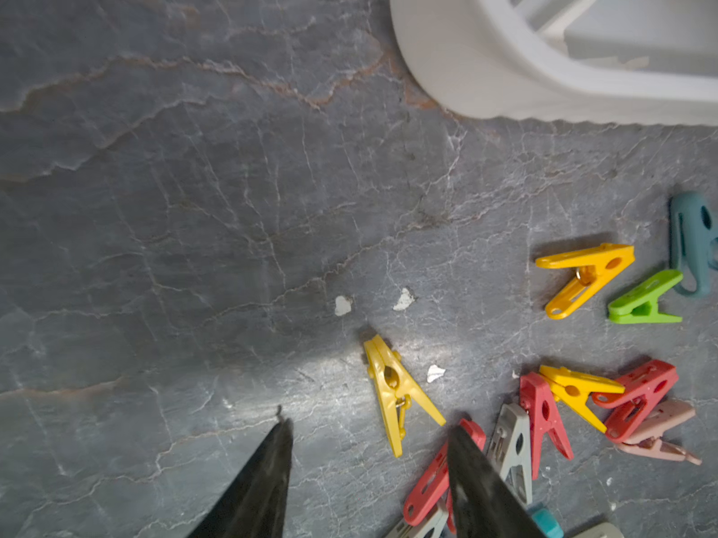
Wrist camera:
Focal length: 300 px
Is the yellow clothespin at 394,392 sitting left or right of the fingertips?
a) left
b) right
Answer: b
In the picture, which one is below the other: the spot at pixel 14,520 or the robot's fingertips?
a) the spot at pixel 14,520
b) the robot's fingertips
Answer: a
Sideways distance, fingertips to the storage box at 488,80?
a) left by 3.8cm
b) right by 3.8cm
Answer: b
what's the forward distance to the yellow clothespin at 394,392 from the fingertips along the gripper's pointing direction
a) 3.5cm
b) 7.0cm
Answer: a
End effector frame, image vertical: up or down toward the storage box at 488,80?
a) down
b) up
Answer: b
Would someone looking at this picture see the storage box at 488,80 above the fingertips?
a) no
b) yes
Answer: b
